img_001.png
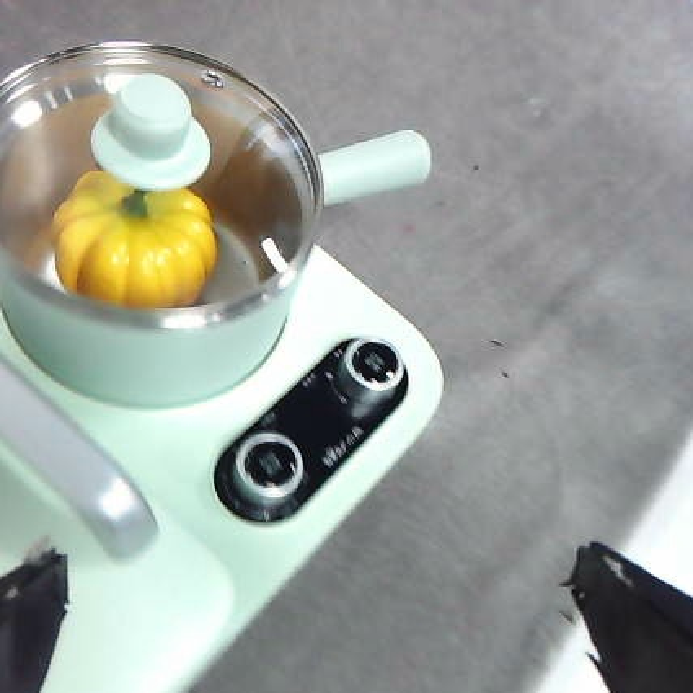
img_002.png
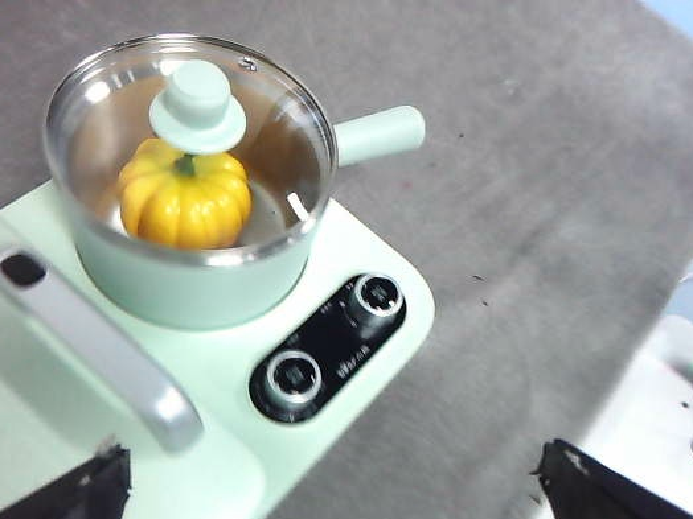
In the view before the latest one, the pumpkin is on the left.
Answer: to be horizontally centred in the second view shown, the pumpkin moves right.
